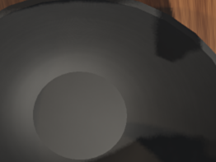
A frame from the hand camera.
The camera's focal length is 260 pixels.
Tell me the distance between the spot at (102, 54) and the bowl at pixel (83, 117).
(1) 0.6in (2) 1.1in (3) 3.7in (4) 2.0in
(4) 2.0in
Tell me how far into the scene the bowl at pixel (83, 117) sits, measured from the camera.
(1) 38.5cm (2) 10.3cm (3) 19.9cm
(3) 19.9cm
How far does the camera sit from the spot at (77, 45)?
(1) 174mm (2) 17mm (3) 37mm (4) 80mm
(1) 174mm
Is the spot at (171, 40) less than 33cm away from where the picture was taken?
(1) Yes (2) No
(1) Yes
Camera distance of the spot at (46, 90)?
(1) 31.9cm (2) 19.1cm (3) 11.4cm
(2) 19.1cm
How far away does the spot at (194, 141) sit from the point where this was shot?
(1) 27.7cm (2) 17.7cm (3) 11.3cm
(2) 17.7cm
